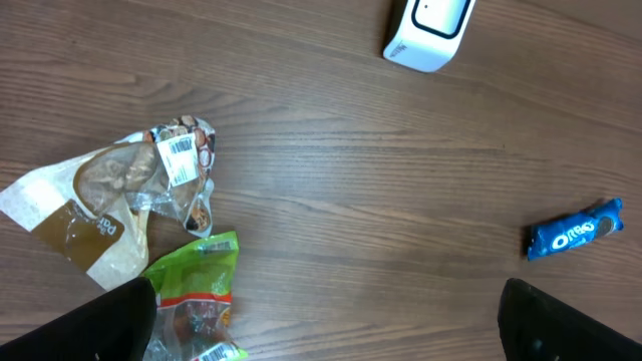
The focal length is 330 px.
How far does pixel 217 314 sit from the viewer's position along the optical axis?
0.385 metres

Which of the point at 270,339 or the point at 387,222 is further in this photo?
the point at 387,222

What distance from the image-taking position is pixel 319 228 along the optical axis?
1.461ft

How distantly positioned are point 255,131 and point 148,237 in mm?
182

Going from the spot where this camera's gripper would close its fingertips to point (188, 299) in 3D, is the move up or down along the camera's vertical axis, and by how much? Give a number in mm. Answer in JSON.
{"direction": "down", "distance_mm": 99}

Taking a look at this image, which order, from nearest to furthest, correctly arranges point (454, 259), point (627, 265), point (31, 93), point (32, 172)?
point (32, 172), point (31, 93), point (454, 259), point (627, 265)

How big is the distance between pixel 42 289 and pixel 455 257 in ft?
1.763

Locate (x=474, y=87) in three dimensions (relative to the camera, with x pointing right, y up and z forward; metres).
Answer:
(0.242, 0.149, 0.514)

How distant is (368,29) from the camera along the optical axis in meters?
0.469

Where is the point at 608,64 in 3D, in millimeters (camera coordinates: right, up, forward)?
(523, 214, 590)

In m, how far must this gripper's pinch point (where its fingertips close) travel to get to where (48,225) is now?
0.262

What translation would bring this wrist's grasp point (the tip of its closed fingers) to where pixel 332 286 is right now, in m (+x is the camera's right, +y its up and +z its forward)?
(0.015, -0.111, 0.353)

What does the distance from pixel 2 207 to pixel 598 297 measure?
0.818 metres

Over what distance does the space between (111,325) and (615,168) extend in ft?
2.559

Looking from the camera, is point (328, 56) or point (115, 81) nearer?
point (115, 81)

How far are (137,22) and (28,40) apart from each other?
115 millimetres

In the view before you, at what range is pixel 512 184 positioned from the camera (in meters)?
0.529

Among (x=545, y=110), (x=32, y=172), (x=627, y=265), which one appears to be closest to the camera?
(x=32, y=172)

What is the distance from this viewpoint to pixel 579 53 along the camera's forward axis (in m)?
0.572

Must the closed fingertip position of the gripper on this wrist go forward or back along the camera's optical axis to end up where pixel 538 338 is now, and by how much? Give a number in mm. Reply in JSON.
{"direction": "back", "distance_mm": 24}

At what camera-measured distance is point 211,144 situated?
366 mm

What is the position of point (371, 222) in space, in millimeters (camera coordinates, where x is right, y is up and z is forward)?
(70, -58, 465)

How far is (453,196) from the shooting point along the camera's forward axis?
0.500 meters

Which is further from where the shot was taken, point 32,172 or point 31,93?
point 31,93

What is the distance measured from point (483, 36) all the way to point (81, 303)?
67.0 centimetres

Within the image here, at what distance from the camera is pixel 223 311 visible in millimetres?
392

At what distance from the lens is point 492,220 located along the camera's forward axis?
1.698 ft
